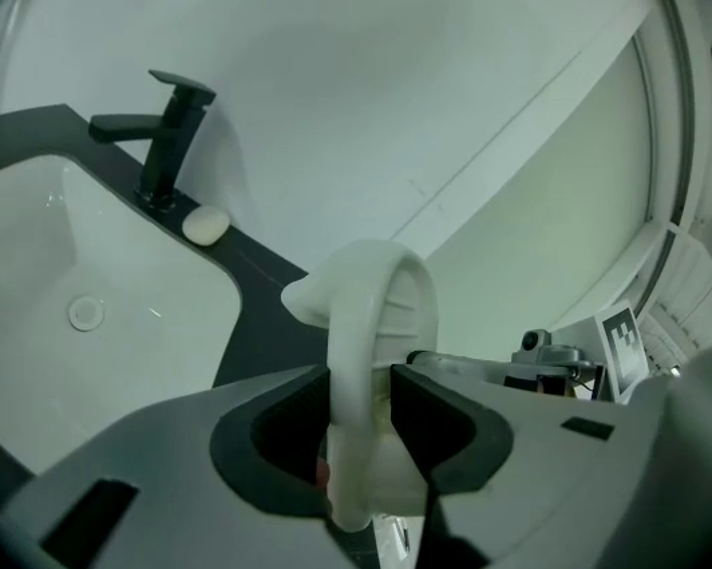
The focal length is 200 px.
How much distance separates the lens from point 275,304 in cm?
29.0

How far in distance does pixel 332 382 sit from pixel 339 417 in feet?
0.06

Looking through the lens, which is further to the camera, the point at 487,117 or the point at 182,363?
the point at 487,117

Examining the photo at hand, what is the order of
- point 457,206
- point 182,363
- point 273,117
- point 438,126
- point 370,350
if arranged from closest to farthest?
point 370,350 → point 182,363 → point 273,117 → point 438,126 → point 457,206

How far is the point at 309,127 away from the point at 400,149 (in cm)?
14.4

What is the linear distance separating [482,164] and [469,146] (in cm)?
4.5

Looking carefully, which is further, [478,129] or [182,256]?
[478,129]

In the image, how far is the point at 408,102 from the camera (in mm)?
228

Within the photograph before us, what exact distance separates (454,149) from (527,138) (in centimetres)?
17.8

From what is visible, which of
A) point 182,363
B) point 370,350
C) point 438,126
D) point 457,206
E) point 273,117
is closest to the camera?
point 370,350

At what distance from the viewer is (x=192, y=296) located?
0.21m

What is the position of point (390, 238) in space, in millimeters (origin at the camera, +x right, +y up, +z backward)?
(65, 87, -373)

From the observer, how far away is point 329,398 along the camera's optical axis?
3.58 inches

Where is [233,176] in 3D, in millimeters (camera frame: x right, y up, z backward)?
(-197, 170, -268)

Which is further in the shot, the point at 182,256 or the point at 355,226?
the point at 355,226

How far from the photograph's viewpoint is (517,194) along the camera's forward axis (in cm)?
38.4

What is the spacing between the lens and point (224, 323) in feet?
0.71

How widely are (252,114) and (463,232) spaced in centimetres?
47.8

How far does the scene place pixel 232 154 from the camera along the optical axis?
0.25m

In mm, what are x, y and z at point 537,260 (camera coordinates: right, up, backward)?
(511, 60, -450)

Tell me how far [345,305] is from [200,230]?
27.3 cm

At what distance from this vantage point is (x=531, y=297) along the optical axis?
0.48 metres

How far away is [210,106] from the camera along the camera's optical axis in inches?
7.66
